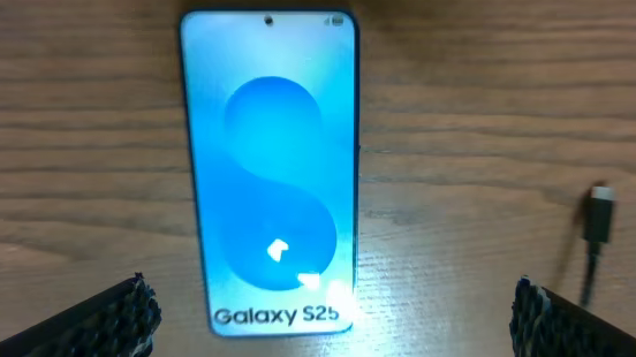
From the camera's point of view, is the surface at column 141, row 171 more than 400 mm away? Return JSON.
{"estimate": false}
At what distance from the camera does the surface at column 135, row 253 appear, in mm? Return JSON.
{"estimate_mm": 188}
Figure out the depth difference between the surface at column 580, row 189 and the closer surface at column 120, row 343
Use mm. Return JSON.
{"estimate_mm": 99}
